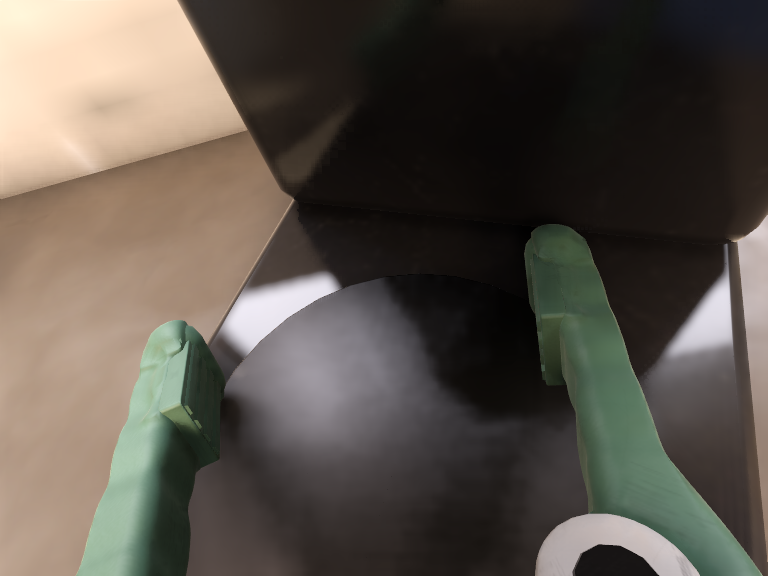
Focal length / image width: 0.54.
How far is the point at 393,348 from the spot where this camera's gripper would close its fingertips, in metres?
0.017

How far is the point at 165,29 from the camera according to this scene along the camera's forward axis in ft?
0.847

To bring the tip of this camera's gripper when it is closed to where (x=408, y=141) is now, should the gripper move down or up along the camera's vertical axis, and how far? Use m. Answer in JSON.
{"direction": "up", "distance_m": 0.056}

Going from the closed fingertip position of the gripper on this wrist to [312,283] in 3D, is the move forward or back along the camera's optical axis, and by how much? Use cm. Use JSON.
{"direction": "forward", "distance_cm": 3.5}

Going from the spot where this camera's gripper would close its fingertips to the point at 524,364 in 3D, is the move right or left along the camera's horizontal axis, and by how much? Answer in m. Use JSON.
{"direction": "right", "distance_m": 0.049}

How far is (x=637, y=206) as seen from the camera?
13.1 centimetres

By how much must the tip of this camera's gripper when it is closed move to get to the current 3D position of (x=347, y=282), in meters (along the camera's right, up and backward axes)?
(-0.008, 0.010, -0.031)

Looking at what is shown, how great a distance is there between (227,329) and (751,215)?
17.7cm

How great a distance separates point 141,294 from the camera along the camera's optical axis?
0.787 feet

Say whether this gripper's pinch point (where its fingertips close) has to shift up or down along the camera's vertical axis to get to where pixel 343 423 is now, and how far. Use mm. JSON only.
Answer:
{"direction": "down", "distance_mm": 35}

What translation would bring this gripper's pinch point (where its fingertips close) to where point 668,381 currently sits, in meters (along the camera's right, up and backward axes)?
(0.087, -0.019, 0.014)

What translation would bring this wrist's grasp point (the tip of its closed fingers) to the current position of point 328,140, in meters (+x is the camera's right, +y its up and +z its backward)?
(-0.014, 0.060, -0.016)

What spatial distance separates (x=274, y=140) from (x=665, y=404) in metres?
0.155

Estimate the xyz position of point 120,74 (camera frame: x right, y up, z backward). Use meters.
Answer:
(-0.171, 0.138, -0.275)

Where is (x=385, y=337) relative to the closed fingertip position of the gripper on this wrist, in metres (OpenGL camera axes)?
(0.007, -0.010, -0.010)

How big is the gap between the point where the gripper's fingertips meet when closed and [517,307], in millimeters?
51

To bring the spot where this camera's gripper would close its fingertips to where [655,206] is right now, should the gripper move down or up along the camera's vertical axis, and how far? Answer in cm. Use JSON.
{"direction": "up", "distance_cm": 3.2}

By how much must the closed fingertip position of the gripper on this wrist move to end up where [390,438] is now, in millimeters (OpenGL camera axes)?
(8, -37, 10)

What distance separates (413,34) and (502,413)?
10.7cm

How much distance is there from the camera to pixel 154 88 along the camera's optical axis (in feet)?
0.935
